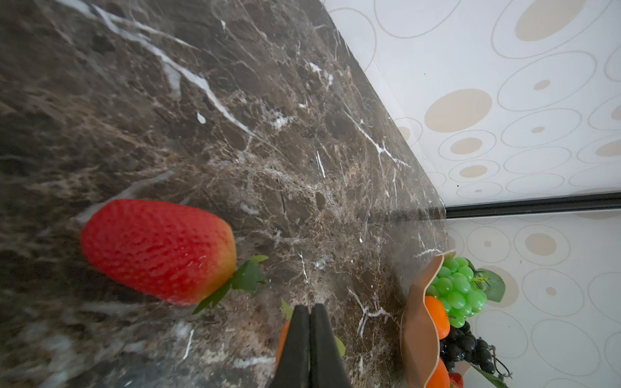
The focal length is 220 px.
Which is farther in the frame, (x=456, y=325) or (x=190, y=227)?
(x=456, y=325)

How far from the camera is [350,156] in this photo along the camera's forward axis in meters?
0.27

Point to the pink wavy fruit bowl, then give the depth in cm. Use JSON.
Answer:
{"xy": [416, 322], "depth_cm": 25.2}

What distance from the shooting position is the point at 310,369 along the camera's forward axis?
0.211ft

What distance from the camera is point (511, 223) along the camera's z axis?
648 millimetres

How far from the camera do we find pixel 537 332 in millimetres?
541

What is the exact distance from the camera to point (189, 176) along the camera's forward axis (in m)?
0.12

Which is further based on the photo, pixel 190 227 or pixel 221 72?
pixel 221 72

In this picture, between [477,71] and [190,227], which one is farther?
[477,71]

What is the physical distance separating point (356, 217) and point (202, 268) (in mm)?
197

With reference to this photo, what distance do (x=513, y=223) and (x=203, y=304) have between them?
854 mm

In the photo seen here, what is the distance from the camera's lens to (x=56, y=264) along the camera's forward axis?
0.09m

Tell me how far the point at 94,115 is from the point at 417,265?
18.45 inches

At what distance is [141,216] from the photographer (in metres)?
0.09

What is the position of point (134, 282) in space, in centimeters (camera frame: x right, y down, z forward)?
(-7.1, 3.4, 8.8)

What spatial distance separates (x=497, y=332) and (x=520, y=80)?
60.0 centimetres

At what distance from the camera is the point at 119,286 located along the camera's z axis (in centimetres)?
9.7

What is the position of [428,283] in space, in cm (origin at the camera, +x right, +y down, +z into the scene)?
(14.6, 10.2, 26.3)
